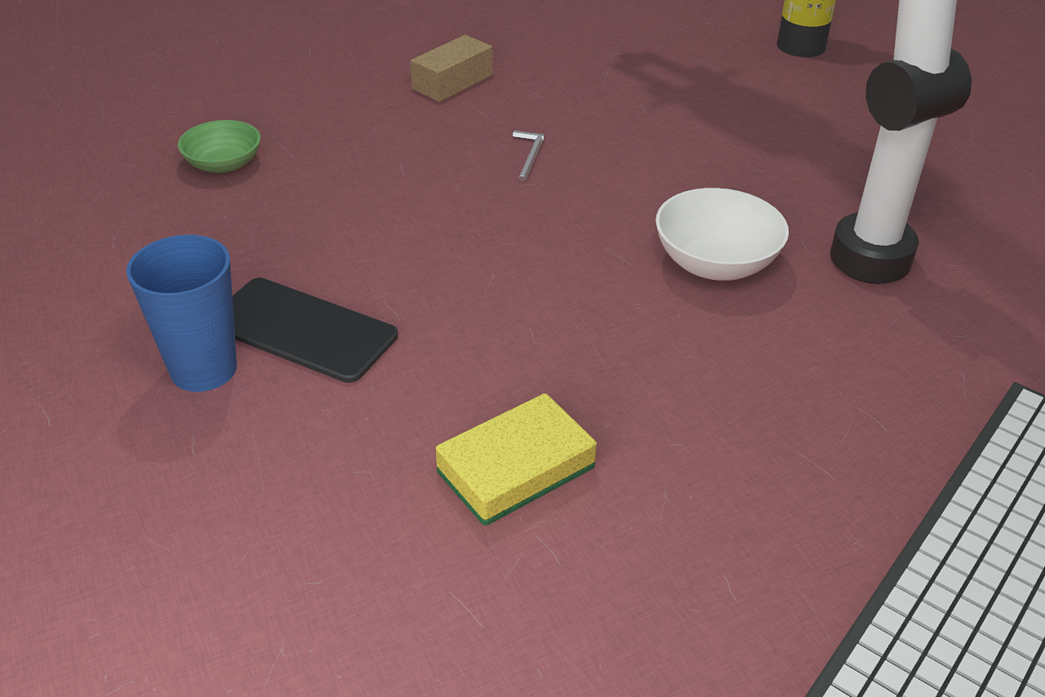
The range from the camera to the bowl at x=721, y=233 is 105 cm.
From the bowl at x=721, y=233 to pixel x=718, y=277 it is 9 cm.
Checking the phone at x=309, y=330 against the sponge at x=515, y=458, the one with less depth is the sponge.
